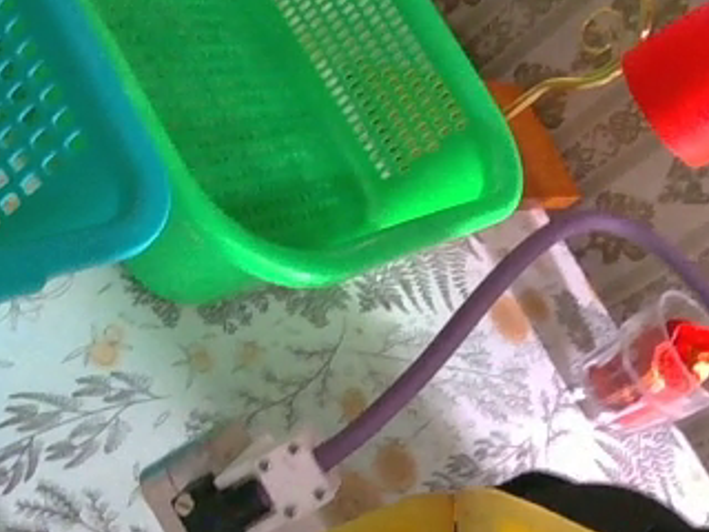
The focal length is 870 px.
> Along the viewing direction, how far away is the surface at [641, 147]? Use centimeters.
Measured from the camera, the surface at [641, 147] is 71.6 cm away.
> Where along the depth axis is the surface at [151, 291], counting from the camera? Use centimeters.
The distance from the camera to the surface at [151, 291] comes out to 42.6 cm.
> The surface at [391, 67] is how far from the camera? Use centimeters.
From where the picture was taken, the surface at [391, 67] is about 55.2 cm away.
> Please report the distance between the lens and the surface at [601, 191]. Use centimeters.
Judging by eye, the surface at [601, 191] is 74.7 cm from the camera.
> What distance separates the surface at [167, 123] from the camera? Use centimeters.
The distance between the lens and the surface at [167, 123] is 48.1 cm.
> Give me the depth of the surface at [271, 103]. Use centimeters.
Measured from the camera, the surface at [271, 103] is 54.8 cm away.
